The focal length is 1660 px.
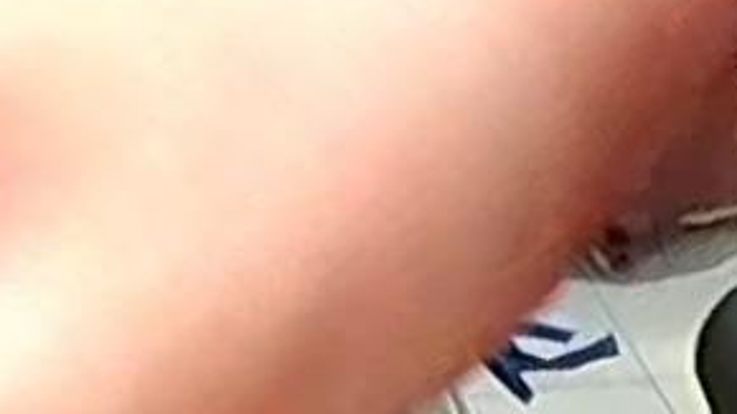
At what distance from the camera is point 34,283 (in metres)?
0.13

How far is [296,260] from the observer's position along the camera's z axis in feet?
0.45

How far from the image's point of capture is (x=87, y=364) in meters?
0.13

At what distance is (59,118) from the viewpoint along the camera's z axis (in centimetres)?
13.8

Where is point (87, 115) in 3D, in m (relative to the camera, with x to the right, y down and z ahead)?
(-0.024, -0.008, 0.139)

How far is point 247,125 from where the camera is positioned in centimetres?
13.9

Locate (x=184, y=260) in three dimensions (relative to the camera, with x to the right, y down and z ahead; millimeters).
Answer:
(-15, 4, 133)

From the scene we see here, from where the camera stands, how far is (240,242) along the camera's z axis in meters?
0.14

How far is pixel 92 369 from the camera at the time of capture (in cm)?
13.0

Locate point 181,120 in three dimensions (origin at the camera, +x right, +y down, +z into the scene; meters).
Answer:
(-0.016, -0.007, 0.139)

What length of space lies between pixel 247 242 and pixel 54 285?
1.6 centimetres

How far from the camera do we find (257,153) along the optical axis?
138 millimetres

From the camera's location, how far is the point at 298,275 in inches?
5.37
